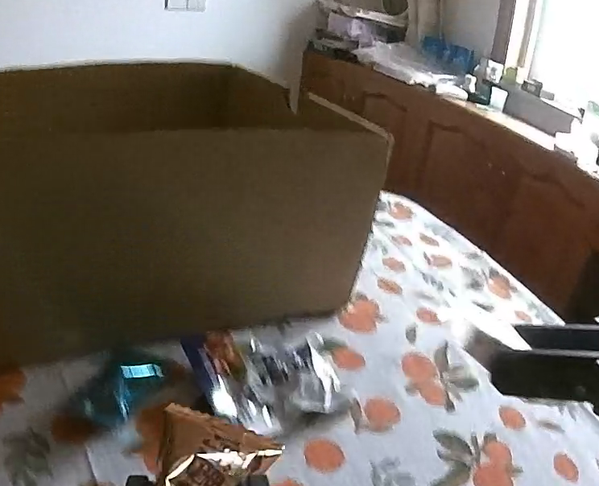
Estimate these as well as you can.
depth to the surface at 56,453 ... 19 cm
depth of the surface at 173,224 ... 23 cm
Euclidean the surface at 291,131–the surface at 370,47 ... 197 cm
